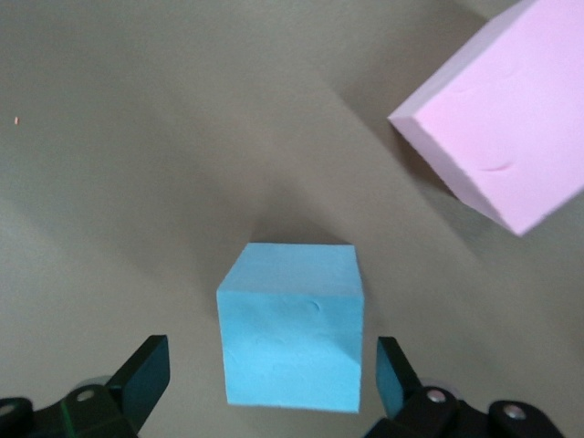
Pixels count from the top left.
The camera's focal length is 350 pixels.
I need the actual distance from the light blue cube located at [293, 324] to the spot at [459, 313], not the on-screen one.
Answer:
11.5 cm
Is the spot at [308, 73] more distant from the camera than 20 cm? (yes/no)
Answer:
no
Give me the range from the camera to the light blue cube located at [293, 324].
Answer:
13.6 cm
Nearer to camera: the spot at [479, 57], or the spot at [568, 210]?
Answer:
the spot at [479, 57]
